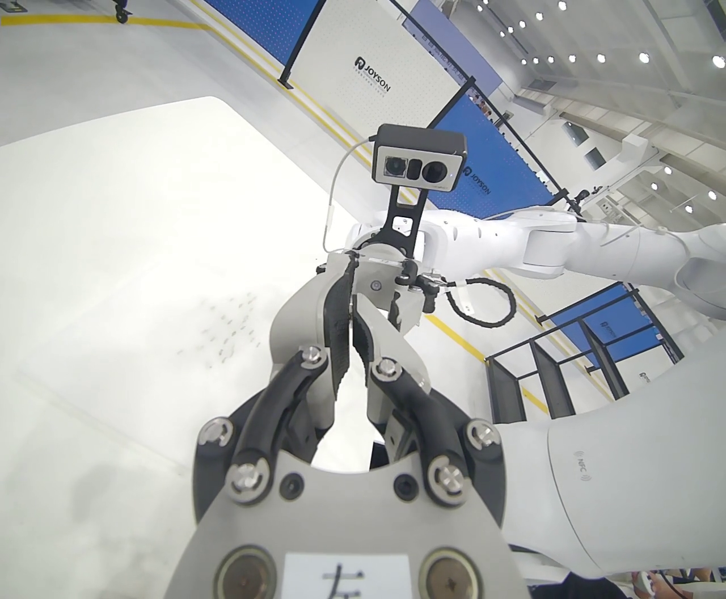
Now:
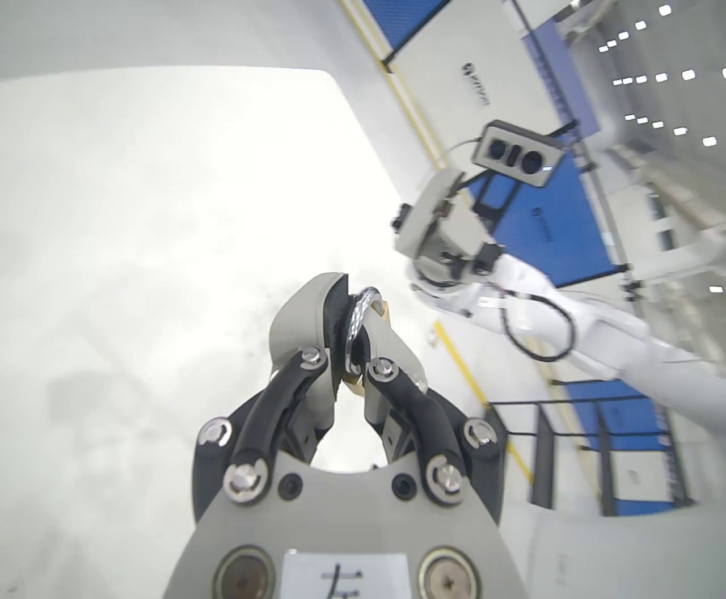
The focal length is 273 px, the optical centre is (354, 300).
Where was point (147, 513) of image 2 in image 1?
[146, 542]
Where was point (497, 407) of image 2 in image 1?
[496, 359]
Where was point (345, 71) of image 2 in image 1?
[247, 99]
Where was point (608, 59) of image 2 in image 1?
[488, 16]
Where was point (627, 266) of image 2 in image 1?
[565, 192]
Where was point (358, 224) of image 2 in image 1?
[287, 222]
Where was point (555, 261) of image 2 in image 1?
[500, 210]
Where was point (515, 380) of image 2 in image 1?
[505, 330]
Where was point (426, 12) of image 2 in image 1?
[304, 23]
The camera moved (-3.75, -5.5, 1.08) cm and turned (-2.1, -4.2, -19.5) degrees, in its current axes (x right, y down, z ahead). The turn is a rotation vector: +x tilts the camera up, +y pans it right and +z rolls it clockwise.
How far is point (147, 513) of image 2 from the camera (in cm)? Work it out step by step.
Match in image 1: (146, 542)
Lens distortion: too large to triangulate
Depth by eye ≈ 21.4 cm
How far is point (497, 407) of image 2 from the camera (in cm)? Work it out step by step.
Match in image 1: (496, 359)
Lens distortion: small
Without the rotation = (496, 359) rotated by (2.1, 4.2, 19.5) degrees = (493, 399)
Shift in y = 399 - 407 = -8 px, too small to triangulate
Depth by eye ≈ 231.9 cm
